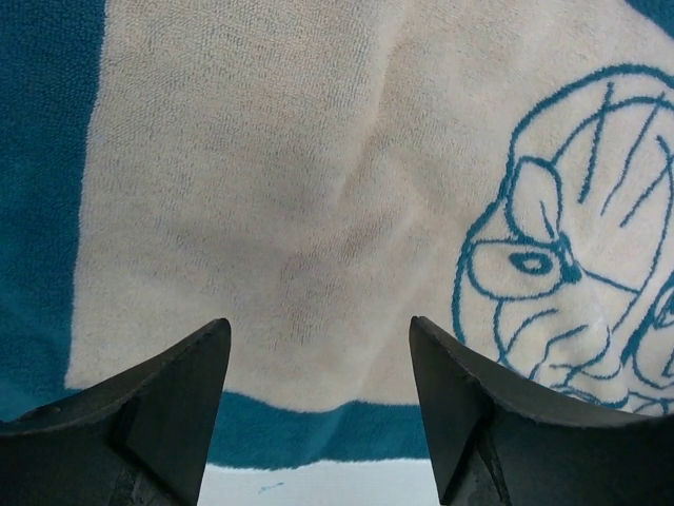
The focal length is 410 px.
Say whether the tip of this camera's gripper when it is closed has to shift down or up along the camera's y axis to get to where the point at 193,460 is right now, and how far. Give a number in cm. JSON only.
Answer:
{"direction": "down", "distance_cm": 3.0}

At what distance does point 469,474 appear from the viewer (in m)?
0.09

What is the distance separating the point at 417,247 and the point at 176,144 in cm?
12.7

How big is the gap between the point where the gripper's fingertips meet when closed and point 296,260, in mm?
62

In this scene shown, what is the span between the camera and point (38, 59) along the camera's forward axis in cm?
14.9

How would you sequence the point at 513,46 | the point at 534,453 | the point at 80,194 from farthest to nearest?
the point at 513,46
the point at 80,194
the point at 534,453

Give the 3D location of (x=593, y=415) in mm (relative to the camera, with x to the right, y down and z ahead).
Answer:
(40, 25, 65)

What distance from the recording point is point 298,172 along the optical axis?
0.19 m

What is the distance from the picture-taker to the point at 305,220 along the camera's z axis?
0.20 meters

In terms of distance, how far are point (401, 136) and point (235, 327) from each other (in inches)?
4.93

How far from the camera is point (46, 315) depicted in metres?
0.18

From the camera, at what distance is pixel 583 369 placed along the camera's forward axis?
291 millimetres

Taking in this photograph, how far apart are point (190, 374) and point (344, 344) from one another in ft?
0.42

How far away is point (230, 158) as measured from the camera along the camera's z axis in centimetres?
17.9

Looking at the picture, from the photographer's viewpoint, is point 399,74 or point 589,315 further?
point 589,315

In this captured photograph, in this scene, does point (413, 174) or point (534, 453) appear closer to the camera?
point (534, 453)

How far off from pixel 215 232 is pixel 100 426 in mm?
129

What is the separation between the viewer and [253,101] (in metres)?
0.17

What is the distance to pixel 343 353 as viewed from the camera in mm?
231

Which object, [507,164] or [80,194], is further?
[507,164]

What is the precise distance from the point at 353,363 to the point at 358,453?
0.230 feet

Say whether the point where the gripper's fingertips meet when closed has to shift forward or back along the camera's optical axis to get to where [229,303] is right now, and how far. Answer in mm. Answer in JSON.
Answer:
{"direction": "forward", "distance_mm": 54}

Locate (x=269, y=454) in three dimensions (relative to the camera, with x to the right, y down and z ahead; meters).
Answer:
(-0.044, 0.118, 0.242)

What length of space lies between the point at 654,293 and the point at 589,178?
11.5 cm

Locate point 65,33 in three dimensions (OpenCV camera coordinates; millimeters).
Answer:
(-102, -82, 149)

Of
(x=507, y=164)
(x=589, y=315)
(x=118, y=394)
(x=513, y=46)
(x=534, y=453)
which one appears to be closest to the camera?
(x=534, y=453)

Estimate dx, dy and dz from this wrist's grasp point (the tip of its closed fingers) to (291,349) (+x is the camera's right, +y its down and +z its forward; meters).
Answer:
(-0.020, 0.026, 0.073)
